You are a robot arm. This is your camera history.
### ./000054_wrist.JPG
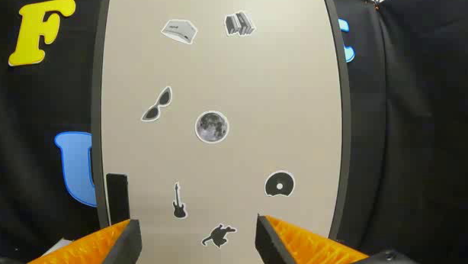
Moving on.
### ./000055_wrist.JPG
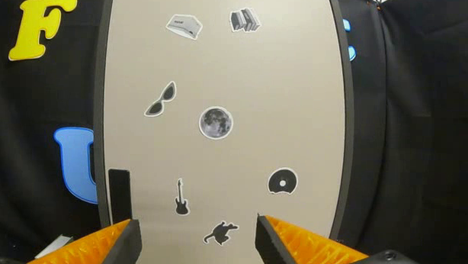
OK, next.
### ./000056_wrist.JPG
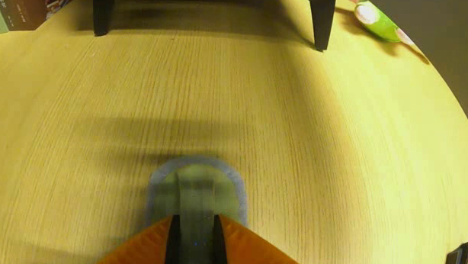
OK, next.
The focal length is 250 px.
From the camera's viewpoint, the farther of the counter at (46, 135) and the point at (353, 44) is the point at (353, 44).
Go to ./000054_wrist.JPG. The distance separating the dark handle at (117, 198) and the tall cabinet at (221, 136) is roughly 0.189 meters.
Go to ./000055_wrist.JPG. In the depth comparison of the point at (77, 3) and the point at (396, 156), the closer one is the point at (77, 3).
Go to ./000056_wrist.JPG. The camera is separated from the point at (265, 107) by 0.258 meters.
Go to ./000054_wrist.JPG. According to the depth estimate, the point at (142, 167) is 0.336 meters from the camera.
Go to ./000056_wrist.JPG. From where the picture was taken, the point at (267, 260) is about 0.100 meters away.
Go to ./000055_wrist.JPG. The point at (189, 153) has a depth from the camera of 0.340 meters.
